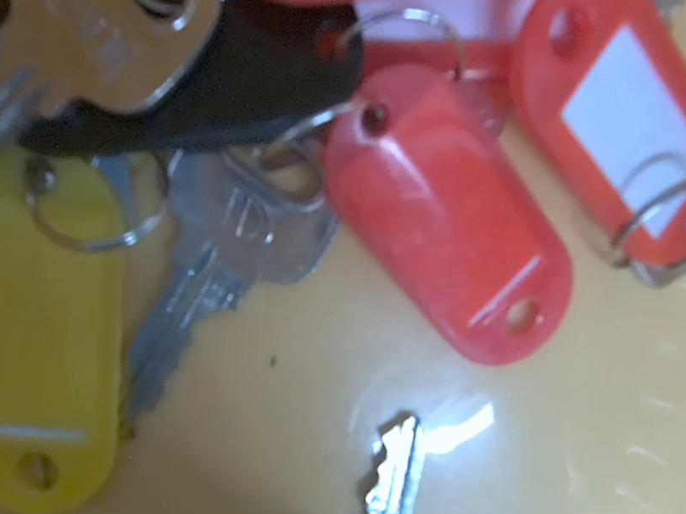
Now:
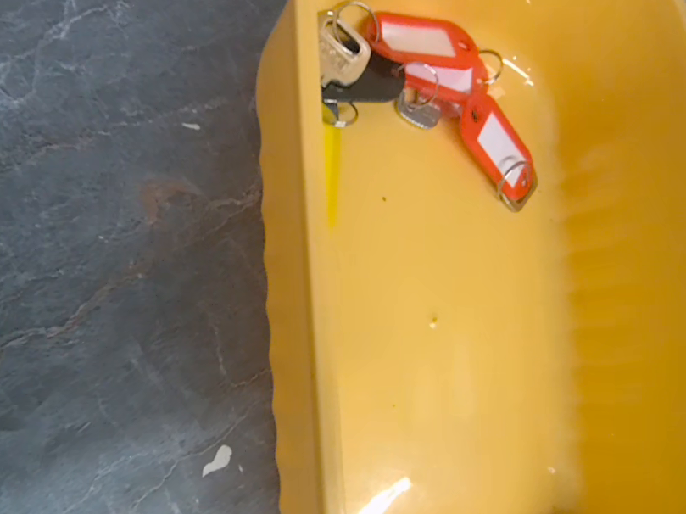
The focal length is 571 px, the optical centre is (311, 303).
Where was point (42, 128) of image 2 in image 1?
out of view
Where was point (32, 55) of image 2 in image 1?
out of view
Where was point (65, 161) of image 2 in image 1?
out of view
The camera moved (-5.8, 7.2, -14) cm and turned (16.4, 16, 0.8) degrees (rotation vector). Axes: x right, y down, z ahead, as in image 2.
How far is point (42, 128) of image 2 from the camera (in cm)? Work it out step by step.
Match in image 1: out of view, so can't triangulate
Depth by eye ≈ 17.2 cm
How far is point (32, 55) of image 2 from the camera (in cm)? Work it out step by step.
Match in image 1: out of view, so can't triangulate
Depth by eye ≈ 17.2 cm
